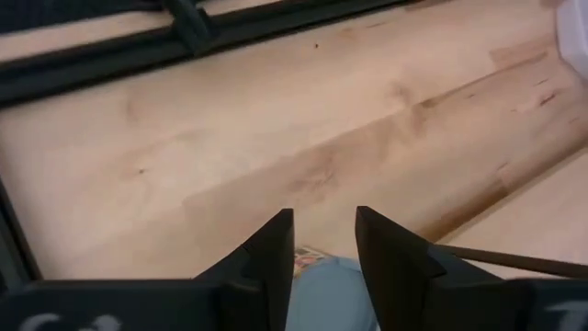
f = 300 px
Q: Determine whether point 206,249 is positioned at a distance of less than 30 cm from the camera.
A: yes
Q: the depth at point 268,184? Answer in a sentence.
A: In camera coordinates, point 268,184 has a depth of 22.9 cm.
Q: Estimate how far from the lens point 113,274 is. Answer in a sentence.
A: The z-distance from the camera to point 113,274 is 19.0 cm.
Q: Tell me how far into the scene point 160,154 sits, measured from the camera. Answer in a sentence.
A: Measured from the camera, point 160,154 is 20.9 cm away.
Q: Farther one, point 494,245 or point 412,65? Answer in a sentence.
A: Of point 494,245 and point 412,65, the one sitting further away is point 412,65.
Q: Depth of point 209,127 from the viewer? Answer in a sentence.
A: Measured from the camera, point 209,127 is 22.1 cm away.
